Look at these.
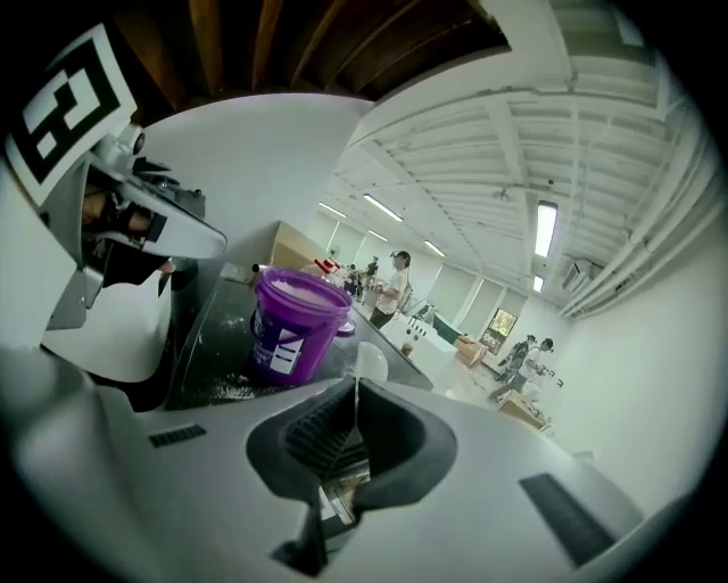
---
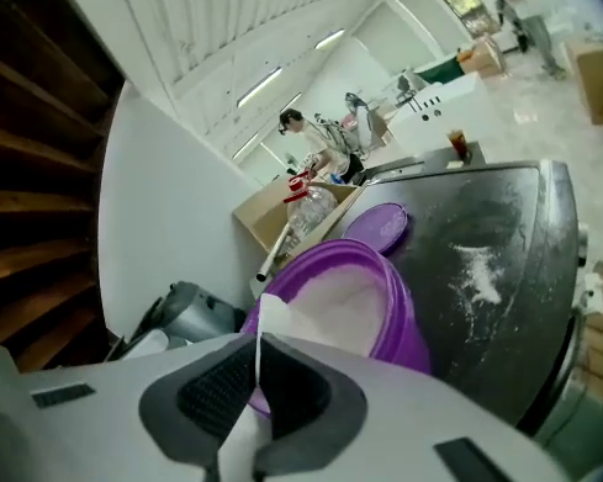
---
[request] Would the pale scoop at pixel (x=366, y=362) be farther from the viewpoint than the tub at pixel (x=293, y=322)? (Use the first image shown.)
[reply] no
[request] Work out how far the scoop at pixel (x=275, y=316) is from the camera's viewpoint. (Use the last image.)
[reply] 12.8 centimetres
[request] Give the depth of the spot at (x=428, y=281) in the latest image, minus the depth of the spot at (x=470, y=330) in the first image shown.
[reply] -431.0 centimetres
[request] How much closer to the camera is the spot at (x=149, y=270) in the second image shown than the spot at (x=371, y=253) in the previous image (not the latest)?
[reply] 408.2 centimetres
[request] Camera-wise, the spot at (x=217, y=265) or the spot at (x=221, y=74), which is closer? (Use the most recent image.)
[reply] the spot at (x=217, y=265)
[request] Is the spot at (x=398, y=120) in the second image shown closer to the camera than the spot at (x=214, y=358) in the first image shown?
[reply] no
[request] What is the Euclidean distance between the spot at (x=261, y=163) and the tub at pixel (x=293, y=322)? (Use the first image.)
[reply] 145.5 centimetres
